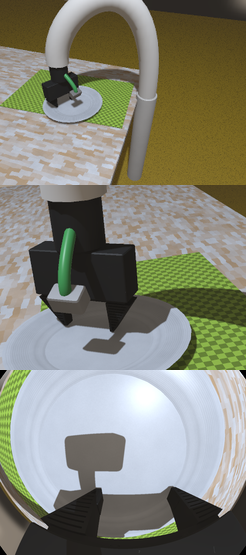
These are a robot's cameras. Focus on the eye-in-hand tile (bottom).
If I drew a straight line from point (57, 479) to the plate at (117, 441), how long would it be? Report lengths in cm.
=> Somewhere around 6.8 cm.
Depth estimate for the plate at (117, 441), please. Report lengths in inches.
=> Approximately 2.4 in.
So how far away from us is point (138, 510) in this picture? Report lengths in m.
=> 0.092 m.
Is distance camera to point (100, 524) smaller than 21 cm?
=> Yes.
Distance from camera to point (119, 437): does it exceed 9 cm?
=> No.
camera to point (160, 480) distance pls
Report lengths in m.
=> Looks like 0.075 m.
